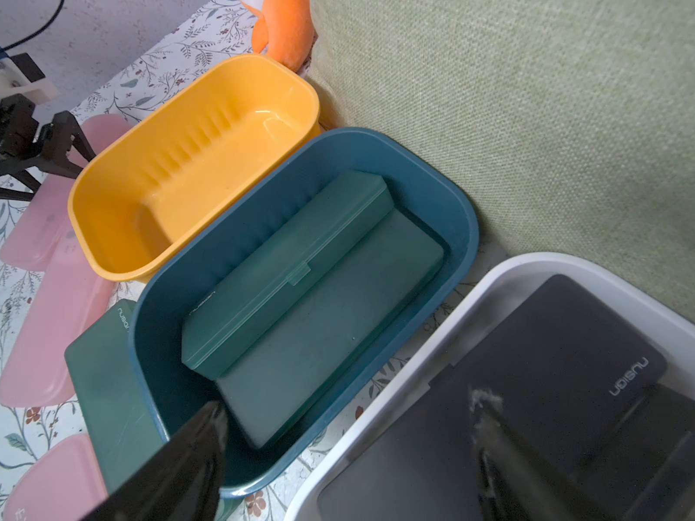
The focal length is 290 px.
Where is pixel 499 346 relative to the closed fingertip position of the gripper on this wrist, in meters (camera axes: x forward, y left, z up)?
(0.078, -0.090, 0.001)

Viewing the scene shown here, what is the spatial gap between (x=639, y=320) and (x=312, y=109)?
0.915 ft

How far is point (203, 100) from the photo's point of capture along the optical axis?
12.79 inches

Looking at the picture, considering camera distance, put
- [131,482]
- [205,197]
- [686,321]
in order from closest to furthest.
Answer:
[131,482]
[686,321]
[205,197]

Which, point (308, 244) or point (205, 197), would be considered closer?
point (308, 244)

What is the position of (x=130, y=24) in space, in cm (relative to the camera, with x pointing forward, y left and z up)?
(51.8, 39.2, 39.9)

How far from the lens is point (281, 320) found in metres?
0.233

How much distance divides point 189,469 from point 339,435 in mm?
161

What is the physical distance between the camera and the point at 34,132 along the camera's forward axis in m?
0.298

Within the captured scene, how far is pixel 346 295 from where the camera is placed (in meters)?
0.234

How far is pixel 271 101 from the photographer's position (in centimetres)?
35.9

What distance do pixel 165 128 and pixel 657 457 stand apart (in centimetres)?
44.6

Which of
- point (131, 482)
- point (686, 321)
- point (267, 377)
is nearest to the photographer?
point (131, 482)

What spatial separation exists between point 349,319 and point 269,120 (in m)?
0.269

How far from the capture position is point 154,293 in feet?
0.742

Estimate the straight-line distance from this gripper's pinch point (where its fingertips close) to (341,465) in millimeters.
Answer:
91

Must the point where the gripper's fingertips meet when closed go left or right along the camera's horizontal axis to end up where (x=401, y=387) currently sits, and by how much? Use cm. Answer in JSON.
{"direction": "right", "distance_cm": 3.0}

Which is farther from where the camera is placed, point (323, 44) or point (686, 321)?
point (323, 44)

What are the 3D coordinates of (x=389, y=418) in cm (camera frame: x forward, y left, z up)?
(17.8, -2.5, -8.9)

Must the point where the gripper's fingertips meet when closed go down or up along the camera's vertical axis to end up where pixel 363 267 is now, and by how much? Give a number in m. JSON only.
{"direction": "up", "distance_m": 0.044}

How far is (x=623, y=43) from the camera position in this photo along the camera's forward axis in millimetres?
109

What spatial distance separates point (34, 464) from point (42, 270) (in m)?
0.209

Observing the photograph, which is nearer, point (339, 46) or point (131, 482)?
point (131, 482)

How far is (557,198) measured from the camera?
160mm

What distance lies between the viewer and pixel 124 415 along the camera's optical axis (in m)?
0.230

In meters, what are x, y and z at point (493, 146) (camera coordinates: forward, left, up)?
(0.171, -0.086, 0.063)

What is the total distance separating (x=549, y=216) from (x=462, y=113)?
76 millimetres
